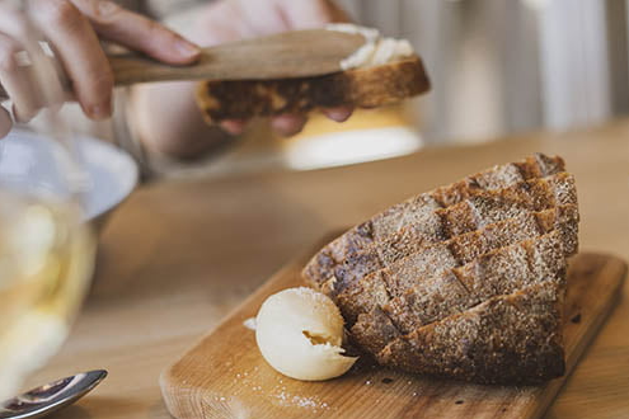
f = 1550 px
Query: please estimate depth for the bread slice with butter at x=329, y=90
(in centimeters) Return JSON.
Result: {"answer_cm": 75.2}
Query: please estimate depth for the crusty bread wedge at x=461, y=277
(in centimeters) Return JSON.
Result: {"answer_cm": 61.5}
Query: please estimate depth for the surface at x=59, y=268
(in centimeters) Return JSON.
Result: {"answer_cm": 46.0}
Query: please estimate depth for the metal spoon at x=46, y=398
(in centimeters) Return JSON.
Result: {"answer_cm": 62.9}
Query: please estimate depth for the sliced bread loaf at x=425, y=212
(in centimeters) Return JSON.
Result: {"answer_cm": 64.0}
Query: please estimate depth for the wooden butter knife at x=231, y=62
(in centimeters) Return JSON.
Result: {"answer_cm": 71.3}
